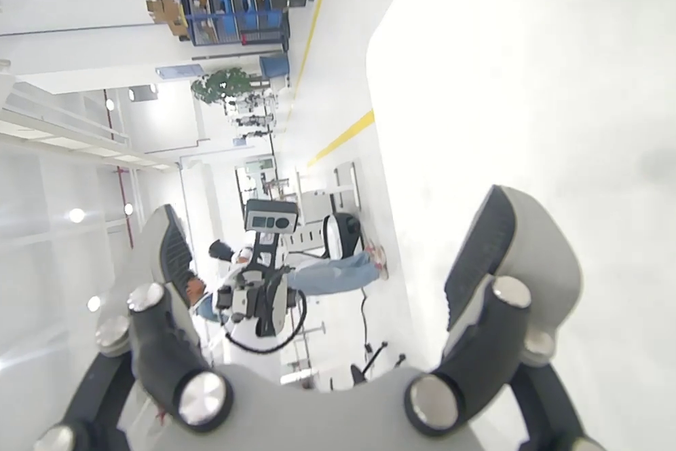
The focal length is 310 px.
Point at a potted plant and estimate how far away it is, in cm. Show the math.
Position in the image: (227, 82)
Endpoints: (193, 93), (250, 76)
Span in pixels = √((250 - 193)² + (93 - 76)²) = 59 px
Actual span ≈ 101.5 cm
Distance = focal length × actual span / span in pixels = 310 × 101.5 / 59 = 533.3 cm
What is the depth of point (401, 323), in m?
2.403
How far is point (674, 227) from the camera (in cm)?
17.4
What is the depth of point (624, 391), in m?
0.212
